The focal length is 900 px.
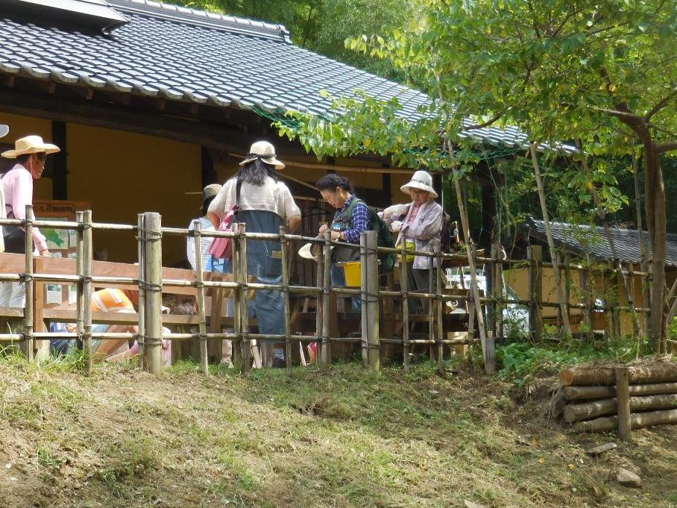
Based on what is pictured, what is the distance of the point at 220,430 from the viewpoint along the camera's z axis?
5772 mm

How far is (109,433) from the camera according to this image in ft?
17.3

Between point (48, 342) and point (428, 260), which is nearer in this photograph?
point (48, 342)

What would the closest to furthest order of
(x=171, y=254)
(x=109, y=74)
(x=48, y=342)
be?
(x=48, y=342) → (x=109, y=74) → (x=171, y=254)

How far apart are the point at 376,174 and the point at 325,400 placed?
636 cm

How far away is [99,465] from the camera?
503 cm

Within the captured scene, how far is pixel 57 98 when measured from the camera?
9119 mm

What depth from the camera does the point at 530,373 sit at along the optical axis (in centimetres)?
806

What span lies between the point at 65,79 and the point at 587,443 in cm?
571

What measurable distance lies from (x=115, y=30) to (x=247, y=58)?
1.86 meters

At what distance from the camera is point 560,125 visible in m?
8.17

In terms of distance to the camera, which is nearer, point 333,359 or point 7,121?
point 333,359

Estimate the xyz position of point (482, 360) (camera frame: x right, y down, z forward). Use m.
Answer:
(1.36, 1.00, 8.48)

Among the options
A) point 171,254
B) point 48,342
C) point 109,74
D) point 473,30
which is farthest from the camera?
point 171,254

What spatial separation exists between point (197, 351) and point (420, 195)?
2794 millimetres

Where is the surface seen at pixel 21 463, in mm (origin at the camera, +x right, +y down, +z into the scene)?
(-1720, 1136, 4849)

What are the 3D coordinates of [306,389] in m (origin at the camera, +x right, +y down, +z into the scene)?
(-0.24, 1.04, 6.93)

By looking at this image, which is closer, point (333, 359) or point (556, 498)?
point (556, 498)

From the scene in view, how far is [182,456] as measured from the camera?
5.36 meters

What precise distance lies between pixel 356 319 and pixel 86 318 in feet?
9.41

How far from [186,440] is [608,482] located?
3.24 m

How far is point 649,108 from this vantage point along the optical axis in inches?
356

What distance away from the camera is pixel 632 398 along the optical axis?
7.90 meters
